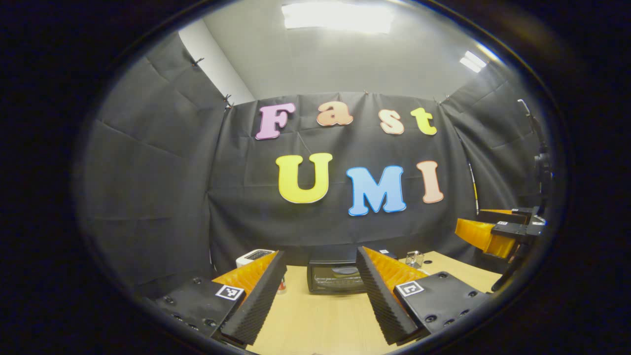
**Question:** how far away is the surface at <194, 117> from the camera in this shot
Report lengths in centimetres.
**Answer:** 78.7 centimetres

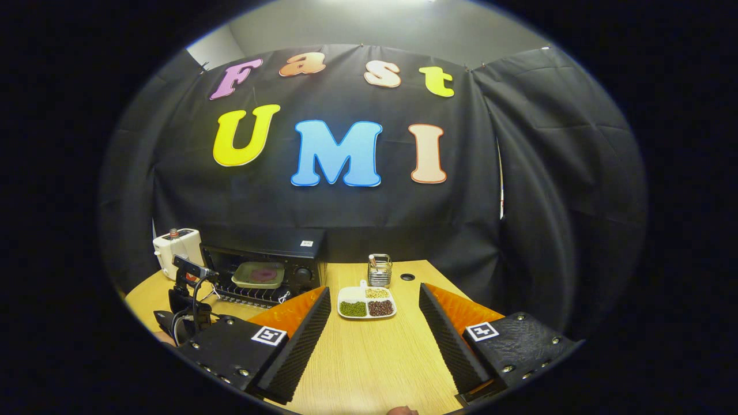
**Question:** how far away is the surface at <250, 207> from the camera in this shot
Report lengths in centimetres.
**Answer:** 64.0 centimetres

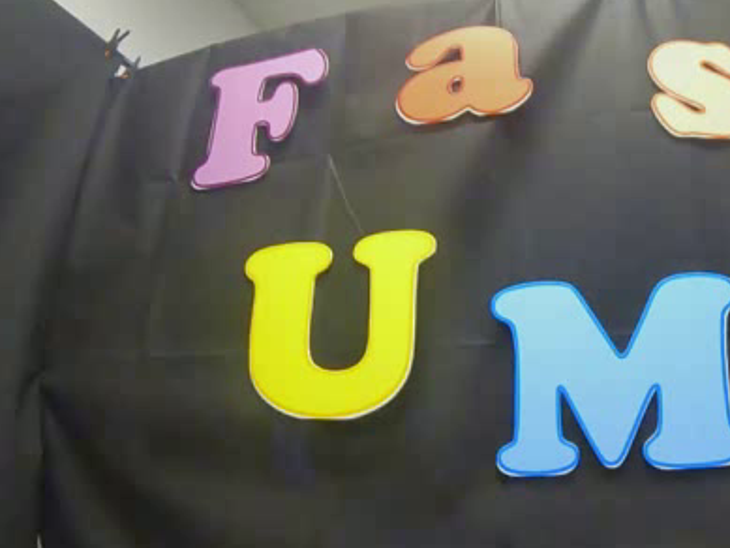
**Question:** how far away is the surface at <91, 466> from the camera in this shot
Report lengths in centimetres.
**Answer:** 102.1 centimetres

